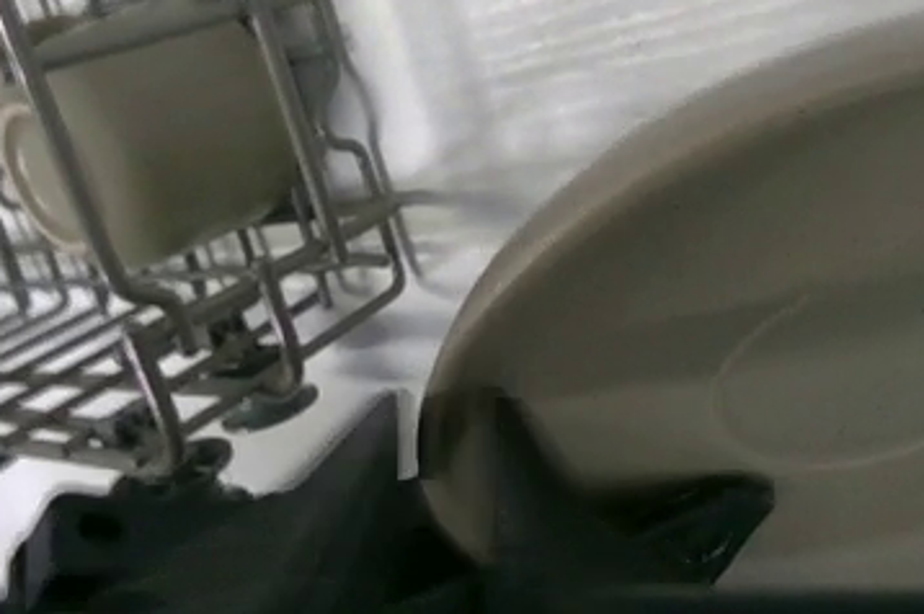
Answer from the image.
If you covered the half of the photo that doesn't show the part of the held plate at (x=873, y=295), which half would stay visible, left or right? Right
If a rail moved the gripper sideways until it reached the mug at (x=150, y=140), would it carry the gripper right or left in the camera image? Left
